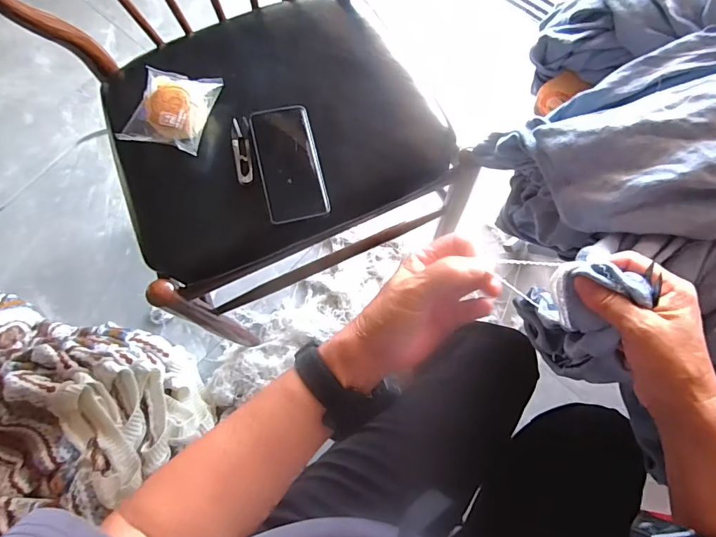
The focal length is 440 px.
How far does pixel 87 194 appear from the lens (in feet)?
3.510

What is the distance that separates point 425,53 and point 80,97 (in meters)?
0.849

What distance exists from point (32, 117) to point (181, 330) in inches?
27.49

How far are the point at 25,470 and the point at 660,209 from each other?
969 millimetres

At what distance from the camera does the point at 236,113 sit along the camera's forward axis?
1.957 ft

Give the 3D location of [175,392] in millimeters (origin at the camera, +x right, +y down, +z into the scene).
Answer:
(-336, 231, 838)

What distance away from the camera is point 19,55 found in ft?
3.792

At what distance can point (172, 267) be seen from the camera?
596 millimetres

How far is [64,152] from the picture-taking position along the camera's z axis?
111.6 centimetres

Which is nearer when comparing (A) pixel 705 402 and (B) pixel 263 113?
(A) pixel 705 402

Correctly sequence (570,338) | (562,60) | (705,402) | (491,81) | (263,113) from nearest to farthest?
(705,402) < (570,338) < (562,60) < (263,113) < (491,81)

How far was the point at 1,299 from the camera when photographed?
93.3 centimetres

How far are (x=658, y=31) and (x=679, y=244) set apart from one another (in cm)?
21.2

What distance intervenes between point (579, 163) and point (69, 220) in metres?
1.096

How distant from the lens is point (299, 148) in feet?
1.881

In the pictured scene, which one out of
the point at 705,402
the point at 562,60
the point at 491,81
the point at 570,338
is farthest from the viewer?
the point at 491,81

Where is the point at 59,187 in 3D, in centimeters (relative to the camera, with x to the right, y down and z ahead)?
(-70.7, -19.3, 109.1)

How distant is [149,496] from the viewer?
0.970 feet

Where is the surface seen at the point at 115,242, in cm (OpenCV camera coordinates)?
(-55.2, -5.8, 104.0)

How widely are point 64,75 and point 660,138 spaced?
1.329 m

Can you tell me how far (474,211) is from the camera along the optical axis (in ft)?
3.135

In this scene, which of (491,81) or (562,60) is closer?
(562,60)

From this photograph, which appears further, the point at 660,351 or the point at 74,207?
the point at 74,207
